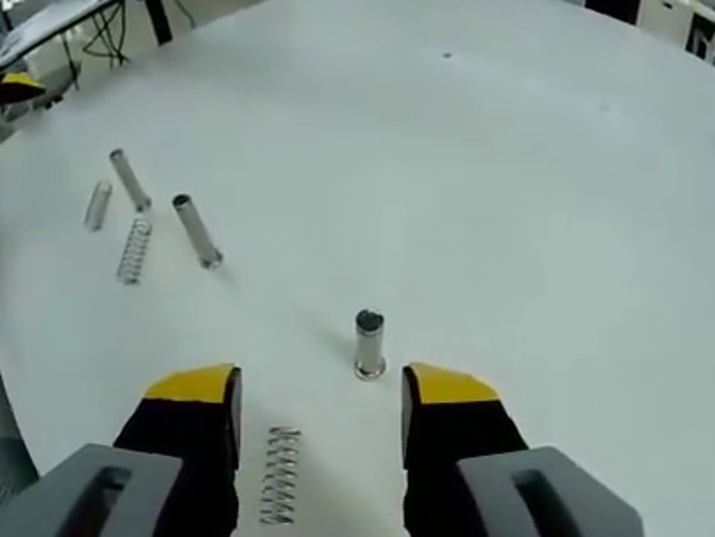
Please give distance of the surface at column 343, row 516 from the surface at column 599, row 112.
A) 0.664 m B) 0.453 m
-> B
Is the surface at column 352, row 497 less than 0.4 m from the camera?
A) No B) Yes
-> B
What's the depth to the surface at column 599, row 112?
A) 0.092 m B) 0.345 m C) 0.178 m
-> B
